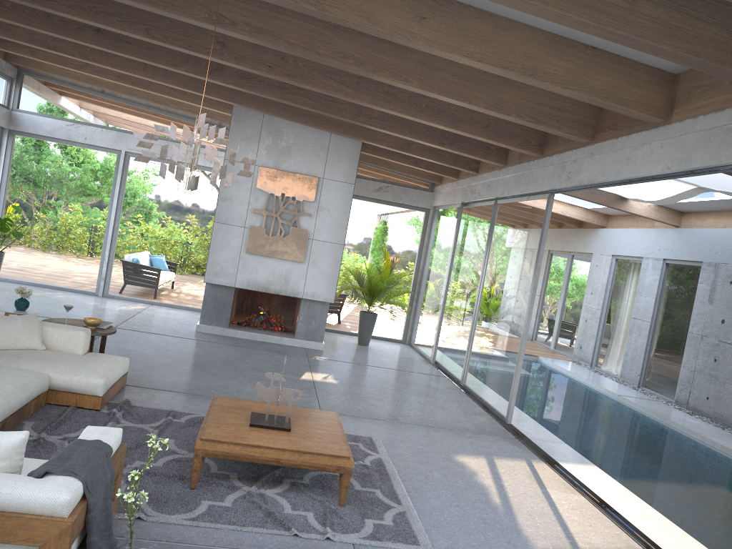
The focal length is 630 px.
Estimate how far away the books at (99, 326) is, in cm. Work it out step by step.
Opposite edges: (84, 325), (112, 324)
Actual span: about 30.1 cm
Span in the image = sqrt((112 - 84)^2 + (325 - 324)^2) = 28 px
Depth = focal length * actual span / span in the image = 630 * 30.1 / 28 = 677.2 cm
